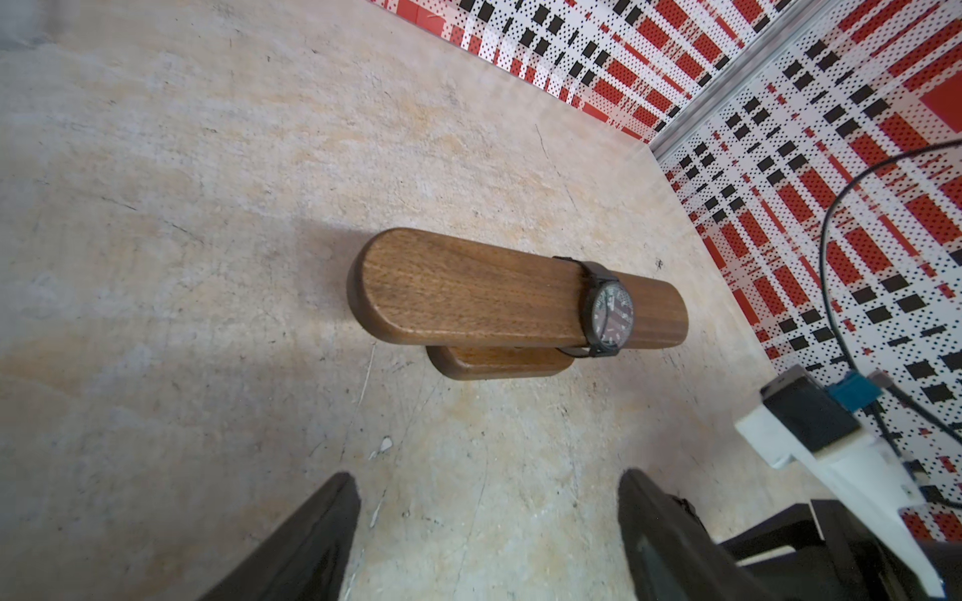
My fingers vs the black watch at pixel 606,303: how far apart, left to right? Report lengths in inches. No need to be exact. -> right 3
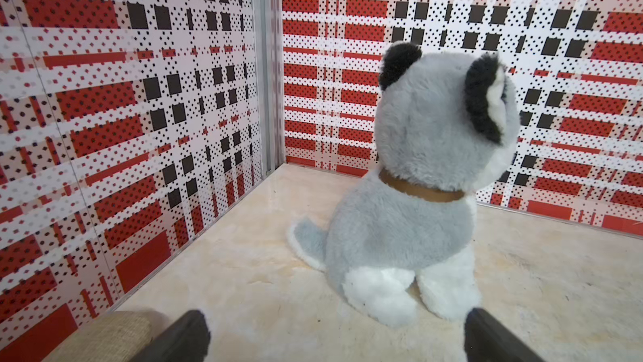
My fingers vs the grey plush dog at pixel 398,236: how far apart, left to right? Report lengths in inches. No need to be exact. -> right 2
